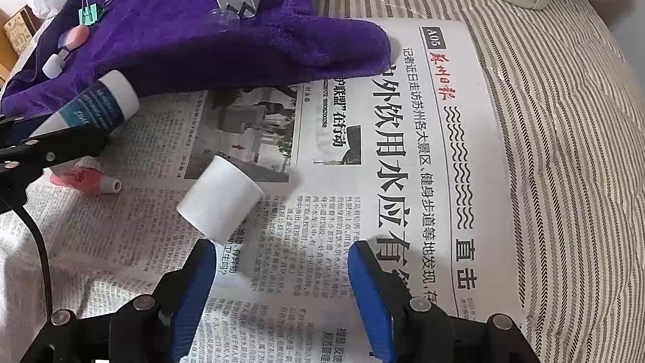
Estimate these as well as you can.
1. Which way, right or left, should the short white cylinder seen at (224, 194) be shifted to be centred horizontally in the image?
right
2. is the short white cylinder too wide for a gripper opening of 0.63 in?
Yep
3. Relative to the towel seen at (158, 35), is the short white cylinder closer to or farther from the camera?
closer
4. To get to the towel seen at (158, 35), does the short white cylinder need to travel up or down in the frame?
up
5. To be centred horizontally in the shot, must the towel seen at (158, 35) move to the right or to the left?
right
